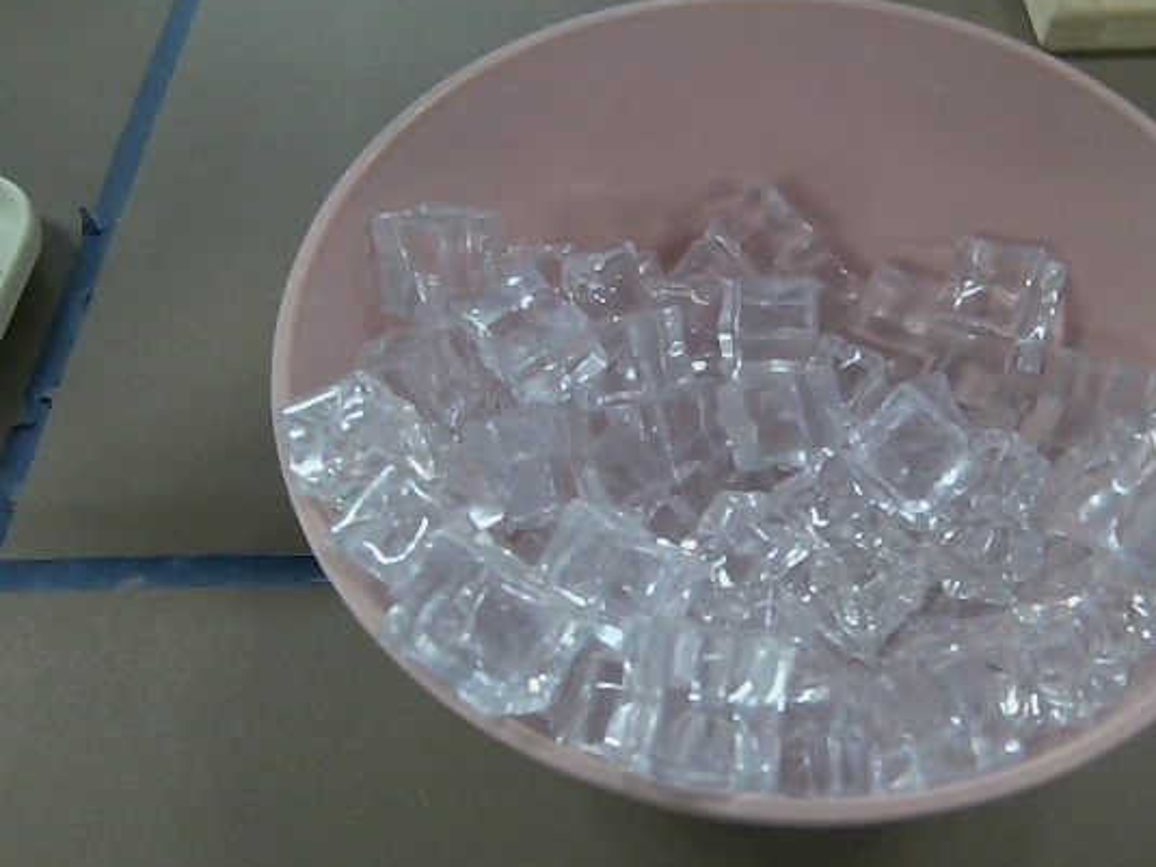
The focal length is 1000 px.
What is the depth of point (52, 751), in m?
0.251
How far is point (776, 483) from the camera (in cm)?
23.6
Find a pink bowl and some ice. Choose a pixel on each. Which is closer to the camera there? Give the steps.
Pink bowl: pixel (915, 130), depth ~ 26.1 cm
Ice: pixel (435, 249), depth ~ 23.5 cm
Compare the depths: 23.5 < 26.1
Answer: ice
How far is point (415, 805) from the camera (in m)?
0.245
